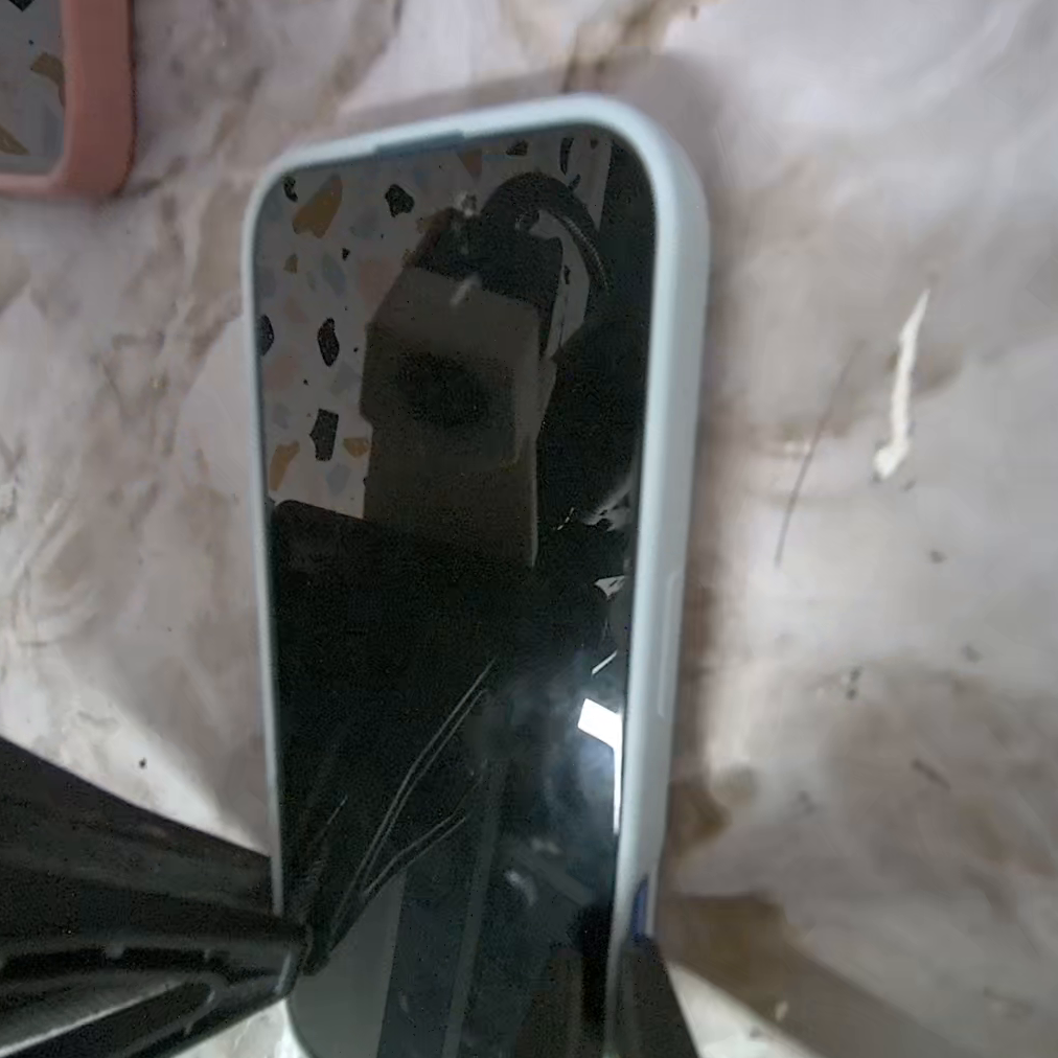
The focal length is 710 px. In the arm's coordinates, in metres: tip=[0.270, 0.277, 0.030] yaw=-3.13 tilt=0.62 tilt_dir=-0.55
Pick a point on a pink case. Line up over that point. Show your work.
Pink case: at (96, 152)
Spot straight below the gripper: (638, 927)
Offset right in the picture ≈ -0.104 m
Offset up in the picture ≈ 0.116 m
Picture right, in the arm's axes = (cos(yaw), sin(yaw)) = (cos(-3.13), sin(-3.13)) = (-1.000, -0.012)
Picture up, in the arm's axes = (-sin(yaw), cos(yaw)) = (0.012, -1.000)
Move = offset right × picture right + offset up × picture up = -0.104 × (-1.000, -0.012) + 0.116 × (0.012, -1.000) = (0.105, -0.115) m
New position = tip + move = (0.270, 0.277) + (0.105, -0.115) = (0.375, 0.162) m
Length of the move = √(0.105² + (-0.115)²) = 0.156 m
Lined up before moving (within 0.02 m)? 0.156 ≥ 0.02, so no
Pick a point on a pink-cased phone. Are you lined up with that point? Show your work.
Pink-cased phone: at (5, 35)
Spot straight below the gripper: (638, 927)
Offset right in the picture ≈ -0.122 m
Offset up in the picture ≈ 0.136 m
Picture right, in the arm's axes = (cos(yaw), sin(yaw)) = (cos(-3.13), sin(-3.13)) = (-1.000, -0.012)
Picture up, in the arm's axes = (-sin(yaw), cos(yaw)) = (0.012, -1.000)
Move = offset right × picture right + offset up × picture up = -0.122 × (-1.000, -0.012) + 0.136 × (0.012, -1.000) = (0.124, -0.135) m
New position = tip + move = (0.270, 0.277) + (0.124, -0.135) = (0.394, 0.142) m
Length of the move = √(0.124² + (-0.135)²) = 0.183 m
Lined up (within 0.02 m)? 0.183 ≥ 0.02, so no
